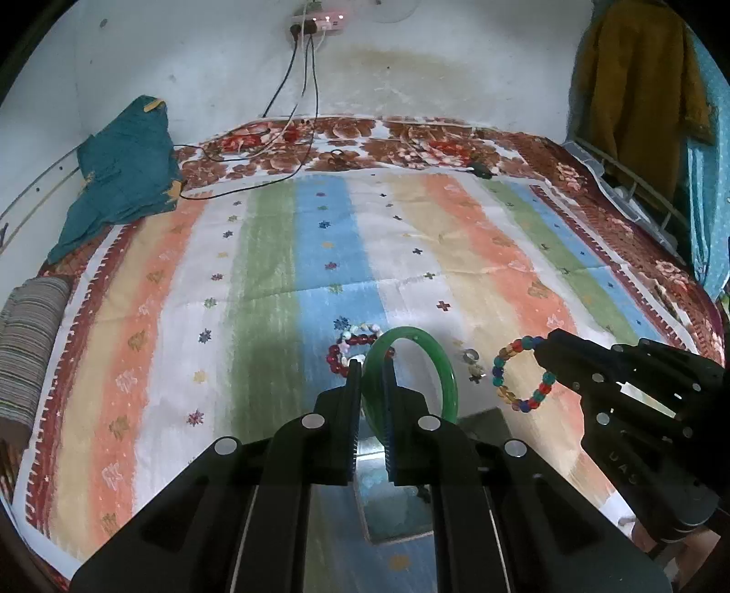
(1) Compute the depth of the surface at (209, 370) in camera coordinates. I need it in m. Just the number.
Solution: 0.298
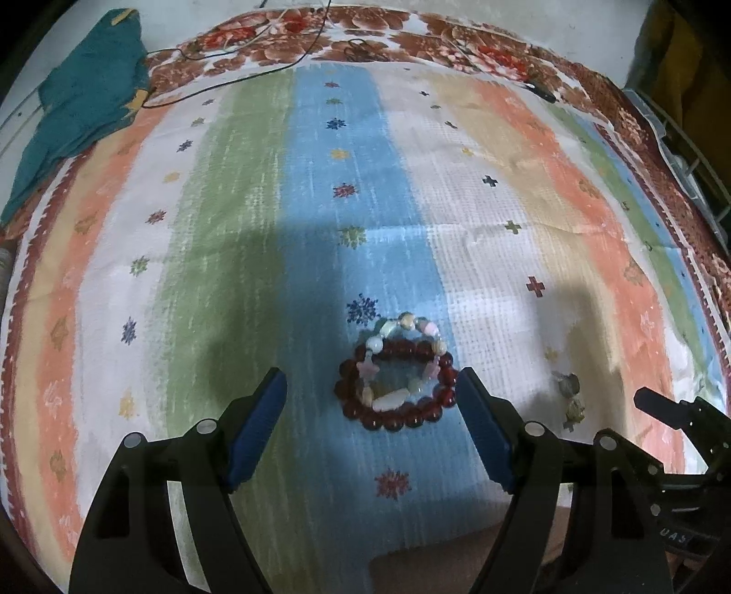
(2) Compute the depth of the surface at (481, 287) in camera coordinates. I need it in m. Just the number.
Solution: 0.203
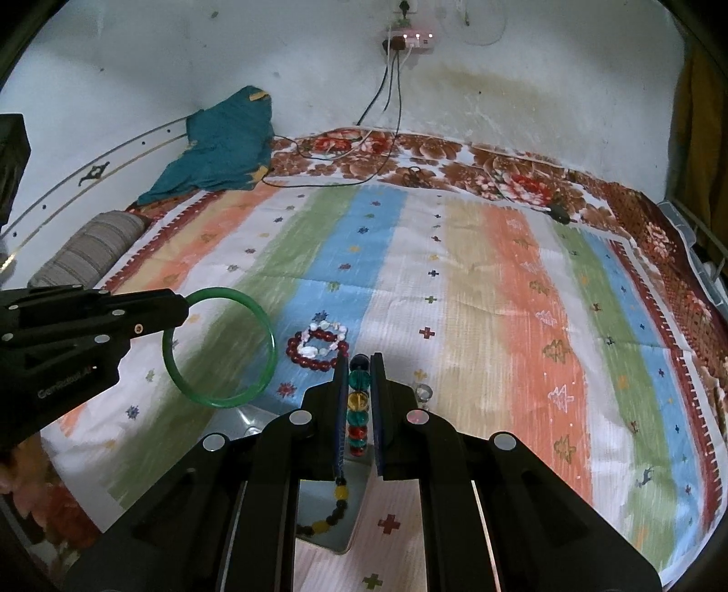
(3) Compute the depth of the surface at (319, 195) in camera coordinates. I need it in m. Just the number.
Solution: 0.665
